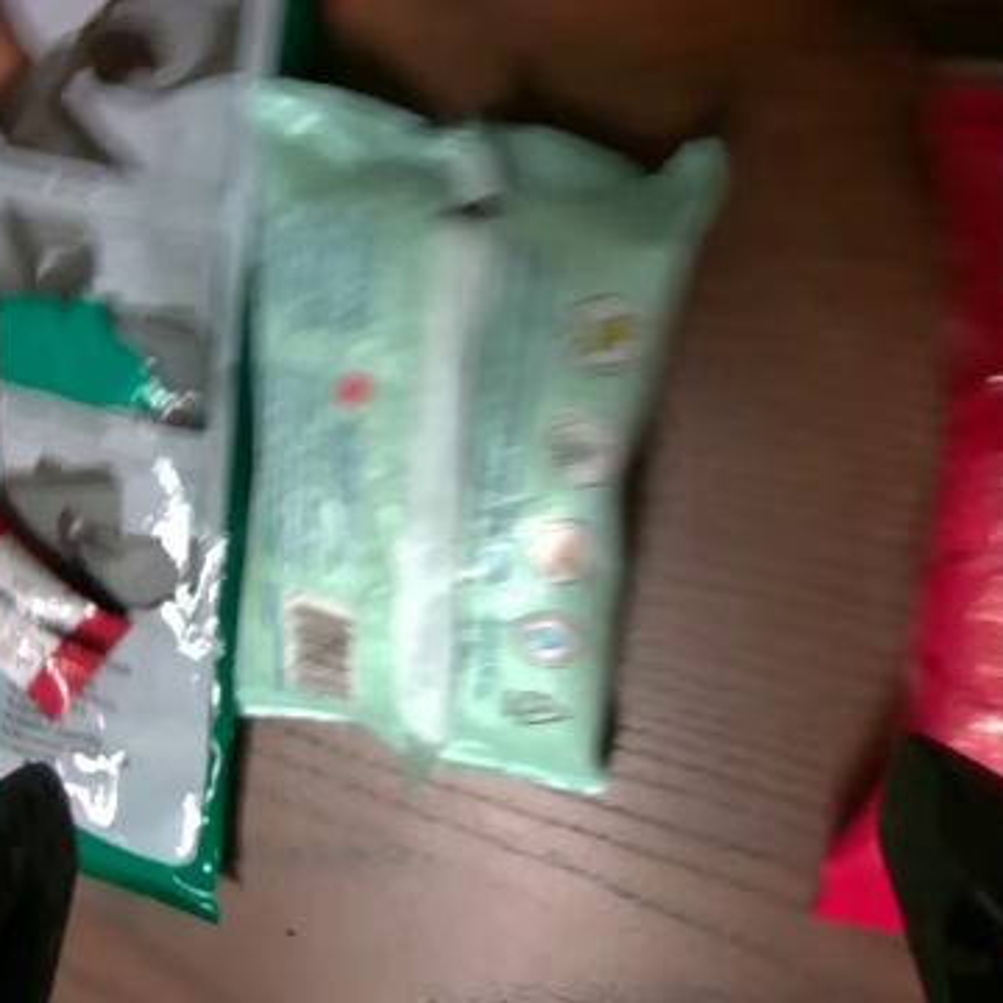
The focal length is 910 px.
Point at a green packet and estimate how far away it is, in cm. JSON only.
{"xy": [477, 249], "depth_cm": 15.0}
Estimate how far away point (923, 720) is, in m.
0.162
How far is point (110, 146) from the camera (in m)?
0.166
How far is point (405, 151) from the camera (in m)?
0.156
